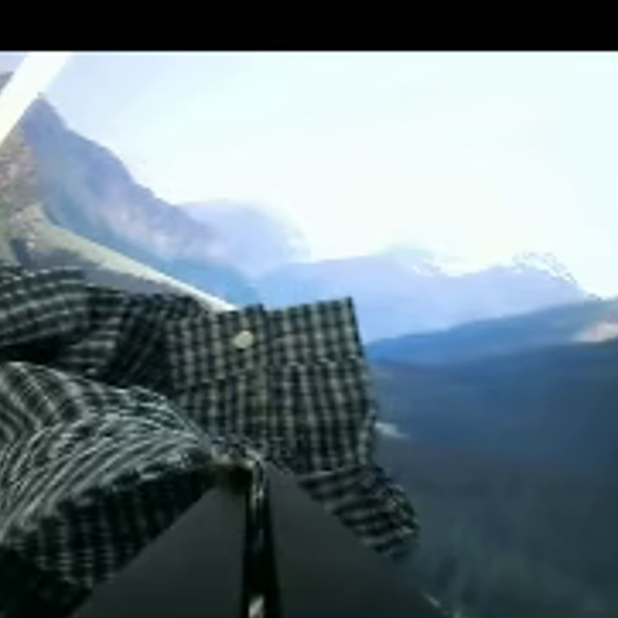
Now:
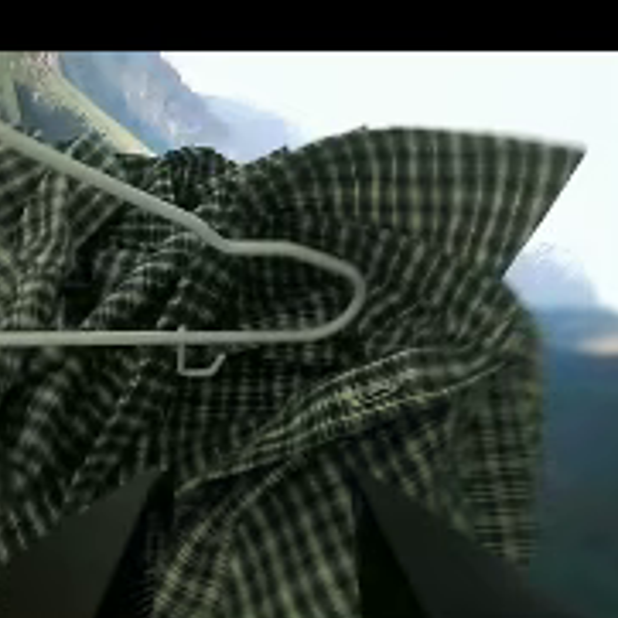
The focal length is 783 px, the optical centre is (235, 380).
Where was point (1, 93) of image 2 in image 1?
[1, 250]
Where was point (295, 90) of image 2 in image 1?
[260, 179]
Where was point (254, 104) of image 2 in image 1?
[227, 200]
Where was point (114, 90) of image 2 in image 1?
[100, 221]
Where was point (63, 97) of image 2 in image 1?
[56, 238]
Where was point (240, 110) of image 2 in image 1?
[216, 210]
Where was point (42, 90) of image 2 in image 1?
[37, 237]
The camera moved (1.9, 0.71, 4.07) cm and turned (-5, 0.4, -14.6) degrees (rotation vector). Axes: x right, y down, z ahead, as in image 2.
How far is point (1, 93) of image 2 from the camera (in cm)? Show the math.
In image 1: (1, 250)
Lens distortion: small
With the camera's turn undone = (1, 250) rotated by (5, -0.4, 14.6) degrees = (40, 122)
Parallax in x = 40 - 1 = 39 px
Pixels from centre = 40 - 235 = -195 px
Depth = (focal length · move right - pixels from centre · move ahead) / parallax = (783 · 1.9 - (-195) · 4.07) / 39 = (1487.7 - (-793.65)) / 39 = 2281.35 / 39 = 58.5 cm
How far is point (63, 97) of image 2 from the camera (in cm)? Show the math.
In image 1: (56, 238)
Lens distortion: small
With the camera's turn undone = (56, 238) rotated by (5, -0.4, 14.6) degrees = (98, 124)
Parallax in x = 98 - 63 = 35 px
Pixels from centre = 98 - 235 = -137 px
Depth = (focal length · move right - pixels from centre · move ahead) / parallax = (783 · 1.9 - (-137) · 4.07) / 35 = (1487.7 - (-557.59)) / 35 = 2045.29 / 35 = 58.4 cm
